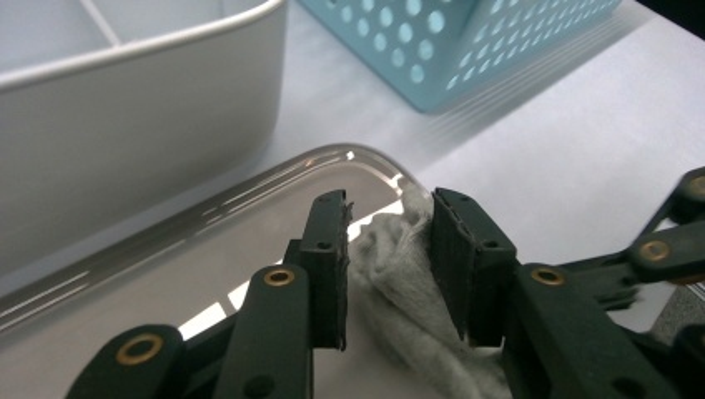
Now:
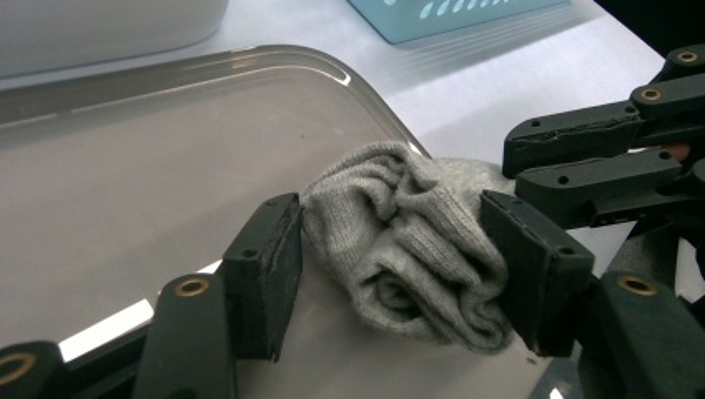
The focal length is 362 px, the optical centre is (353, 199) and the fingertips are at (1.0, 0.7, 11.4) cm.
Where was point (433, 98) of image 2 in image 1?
[466, 163]
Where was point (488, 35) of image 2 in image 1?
[518, 79]
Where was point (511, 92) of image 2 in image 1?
[546, 137]
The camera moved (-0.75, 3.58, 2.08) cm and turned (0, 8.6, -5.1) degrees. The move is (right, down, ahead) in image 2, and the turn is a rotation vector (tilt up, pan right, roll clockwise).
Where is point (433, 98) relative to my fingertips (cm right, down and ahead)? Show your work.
In image 1: (466, 163)
Lens distortion: small
With the camera's turn undone = (466, 163) rotated by (0, -8.6, 5.1) degrees = (411, 172)
Parallax in y = 172 − 98 = 74 px
Pixels from centre = 172 − 199 = -27 px
Depth = (focal length × move down − pixels from centre × move ahead) ÷ parallax = (362 × 3.58 − (-27) × 2.08) ÷ 74 = (1295.96 − (-56.16)) ÷ 74 = 1352.12 ÷ 74 = 18.3 cm
Right of the camera = (x − centre x) × depth ÷ focal length = (433 − 353) × 18.3 ÷ 362 = 4.0 cm
Down from the camera = (y − centre y) × depth ÷ focal length = (98 − 199) × 18.3 ÷ 362 = -5.1 cm
Offset = (right, down, depth) − fingertips = (4.0, -5.1, 18.3) − (1.0, 0.7, 11.4) = (3.0, -5.8, 6.9) cm
Between the fingers? no
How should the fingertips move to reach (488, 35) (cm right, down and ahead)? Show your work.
In image 1: (518, 79)
Lens distortion: small
With the camera's turn undone = (518, 79) rotated by (0, -8.6, 5.1) degrees = (465, 98)
Parallax in y = 98 − 35 = 63 px
Pixels from centre = 98 − 199 = -101 px
Depth = (focal length × move down − pixels from centre × move ahead) ÷ parallax = (362 × 3.58 − (-101) × 2.08) ÷ 63 = (1295.96 − (-210.08)) ÷ 63 = 1506.04 ÷ 63 = 23.9 cm
Right of the camera = (x − centre x) × depth ÷ focal length = (488 − 353) × 23.9 ÷ 362 = 8.9 cm
Down from the camera = (y − centre y) × depth ÷ focal length = (35 − 199) × 23.9 ÷ 362 = -10.8 cm
Offset = (right, down, depth) − fingertips = (8.9, -10.8, 23.9) − (1.0, 0.7, 11.4) = (7.9, -11.5, 12.5) cm
Between the fingers? no
